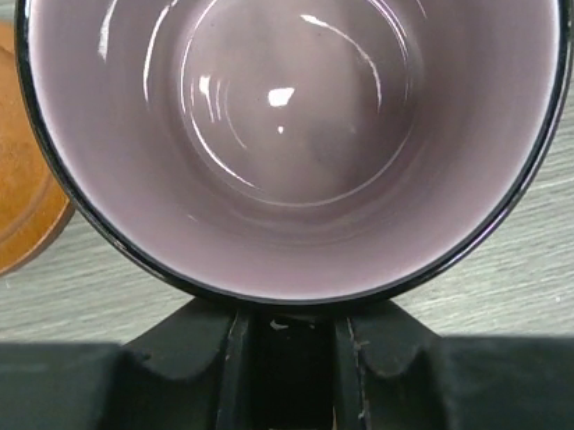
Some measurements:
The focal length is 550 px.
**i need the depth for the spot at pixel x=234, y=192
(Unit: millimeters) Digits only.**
137

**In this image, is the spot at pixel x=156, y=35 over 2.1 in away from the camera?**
yes

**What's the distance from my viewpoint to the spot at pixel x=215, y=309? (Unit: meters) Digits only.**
0.096

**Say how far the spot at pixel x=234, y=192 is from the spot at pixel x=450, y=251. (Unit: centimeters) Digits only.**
6.2

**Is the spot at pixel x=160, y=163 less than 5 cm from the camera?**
no

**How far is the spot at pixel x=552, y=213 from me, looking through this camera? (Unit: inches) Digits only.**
8.8

